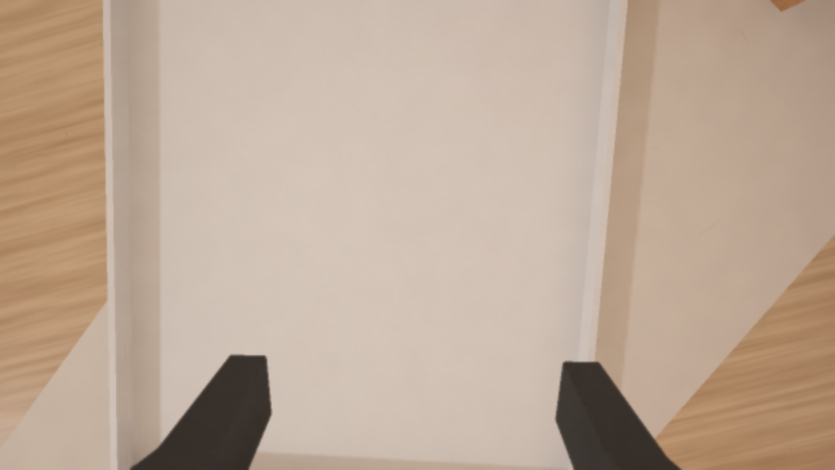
Lining my fingers up with the tray seen at (359, 219) takes a sideways move of 3.3 centimetres to the left.
Aligning the claw with the spot at pixel (767, 129) in the gripper frame takes 19.4 centimetres to the right and 2.2 centimetres up.
In the pointing direction, the distance still to close between the jaws and the tray seen at (359, 219) is 19.0 centimetres.
To be level with the spot at pixel (767, 129), the gripper must still advance 20.4 centimetres.
